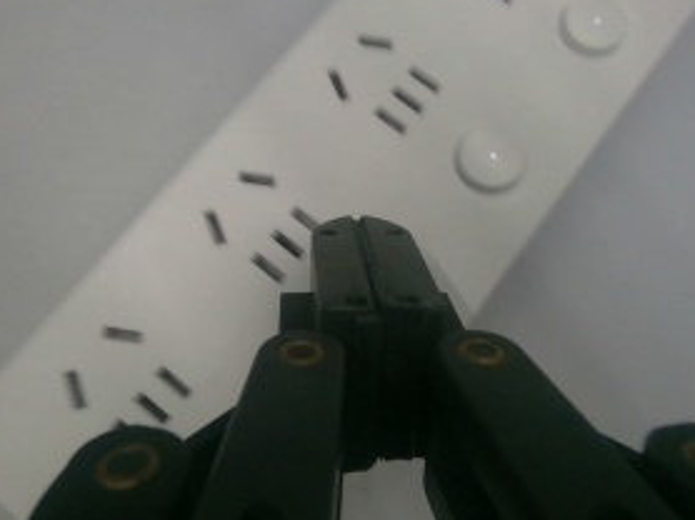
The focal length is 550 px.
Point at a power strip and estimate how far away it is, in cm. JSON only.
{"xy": [423, 121], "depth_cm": 12.1}
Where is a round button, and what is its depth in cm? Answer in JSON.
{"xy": [593, 26], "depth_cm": 12.5}
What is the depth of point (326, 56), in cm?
12.5
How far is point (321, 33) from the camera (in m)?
0.127
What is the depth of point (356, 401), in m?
0.073
